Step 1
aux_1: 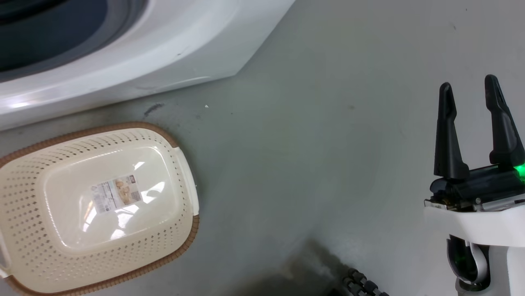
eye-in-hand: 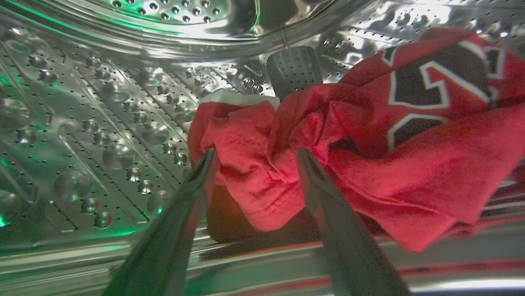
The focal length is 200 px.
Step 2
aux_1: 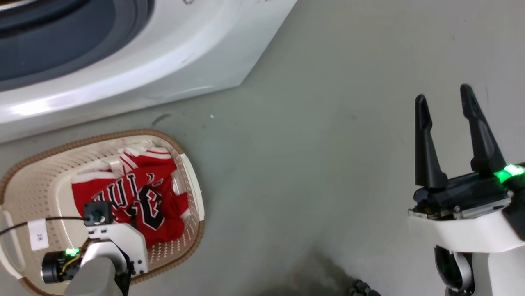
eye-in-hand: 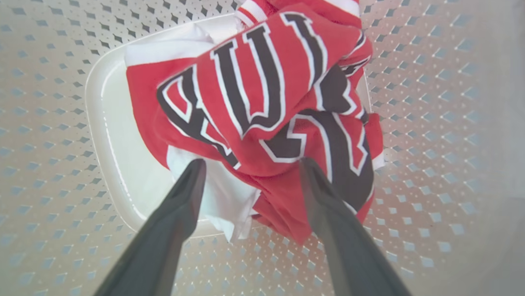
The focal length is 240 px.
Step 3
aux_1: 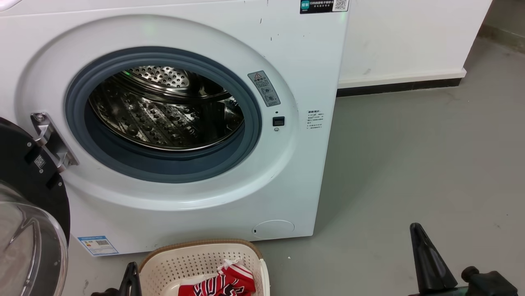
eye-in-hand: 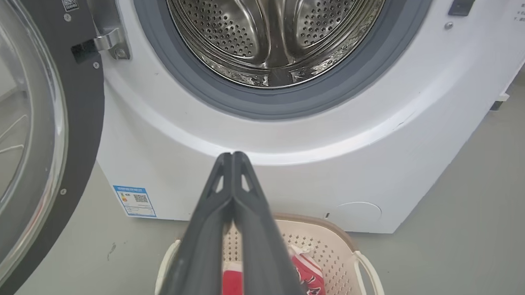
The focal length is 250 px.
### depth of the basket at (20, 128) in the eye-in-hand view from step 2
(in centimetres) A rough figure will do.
15 cm

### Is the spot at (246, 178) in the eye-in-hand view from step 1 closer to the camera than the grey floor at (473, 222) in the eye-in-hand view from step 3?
Yes

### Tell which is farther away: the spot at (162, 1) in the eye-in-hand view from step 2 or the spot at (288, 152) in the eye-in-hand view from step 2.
The spot at (162, 1) in the eye-in-hand view from step 2

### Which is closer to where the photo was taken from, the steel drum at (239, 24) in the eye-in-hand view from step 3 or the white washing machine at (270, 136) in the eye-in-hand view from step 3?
The white washing machine

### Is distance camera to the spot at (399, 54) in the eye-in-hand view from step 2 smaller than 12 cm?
No

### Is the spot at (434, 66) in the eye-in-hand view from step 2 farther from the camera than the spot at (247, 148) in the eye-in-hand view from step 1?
Yes

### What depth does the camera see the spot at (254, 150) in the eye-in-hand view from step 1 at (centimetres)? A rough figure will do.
12 cm

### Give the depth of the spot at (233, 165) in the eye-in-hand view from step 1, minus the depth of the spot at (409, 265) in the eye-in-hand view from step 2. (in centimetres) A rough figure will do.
-2 cm

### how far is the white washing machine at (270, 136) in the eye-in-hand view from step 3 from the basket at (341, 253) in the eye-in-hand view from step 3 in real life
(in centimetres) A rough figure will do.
23 cm

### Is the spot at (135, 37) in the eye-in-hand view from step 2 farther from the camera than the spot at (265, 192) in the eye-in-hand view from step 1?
Yes

